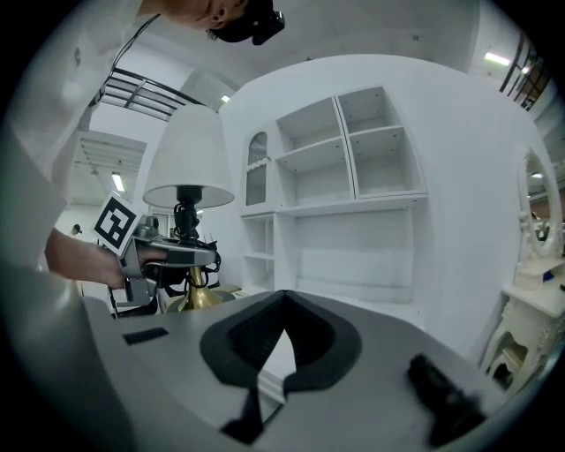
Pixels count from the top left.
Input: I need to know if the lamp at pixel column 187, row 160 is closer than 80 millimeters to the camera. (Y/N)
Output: N
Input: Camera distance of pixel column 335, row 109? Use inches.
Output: 22.2
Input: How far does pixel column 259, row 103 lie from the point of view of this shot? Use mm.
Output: 1292
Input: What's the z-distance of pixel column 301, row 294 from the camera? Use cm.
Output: 10.0
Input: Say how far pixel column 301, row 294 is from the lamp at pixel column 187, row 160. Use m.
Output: 0.208
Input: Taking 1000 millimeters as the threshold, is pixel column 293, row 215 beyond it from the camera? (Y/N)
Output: N
